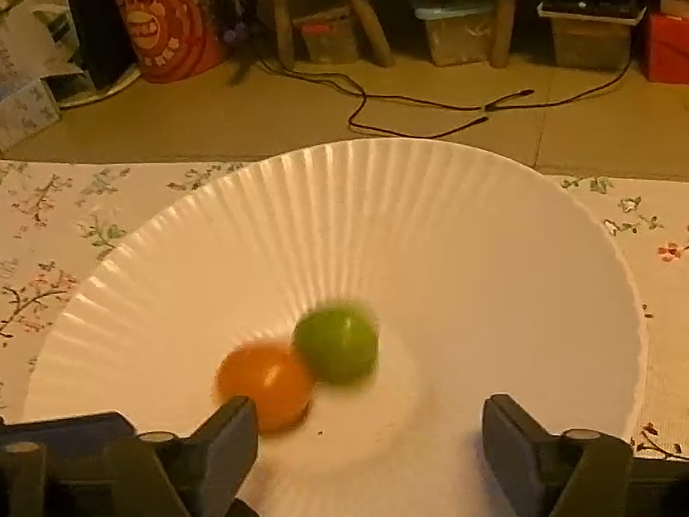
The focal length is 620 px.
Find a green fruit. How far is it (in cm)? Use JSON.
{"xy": [334, 339], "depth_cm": 20.7}
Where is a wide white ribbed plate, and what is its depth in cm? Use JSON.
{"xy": [491, 287], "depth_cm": 21.8}
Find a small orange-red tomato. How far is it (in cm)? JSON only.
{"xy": [266, 373], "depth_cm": 19.9}
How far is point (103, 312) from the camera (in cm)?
23.2
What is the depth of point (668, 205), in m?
0.255
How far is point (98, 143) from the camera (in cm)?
120.8
